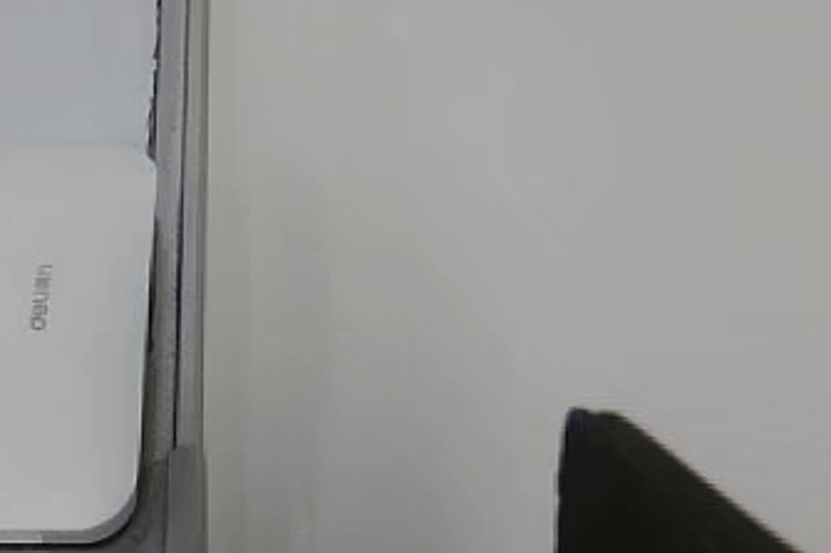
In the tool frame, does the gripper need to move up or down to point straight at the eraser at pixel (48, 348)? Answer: down
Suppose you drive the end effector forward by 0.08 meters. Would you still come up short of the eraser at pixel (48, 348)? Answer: yes
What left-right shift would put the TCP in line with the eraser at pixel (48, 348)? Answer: 5.2 centimeters left
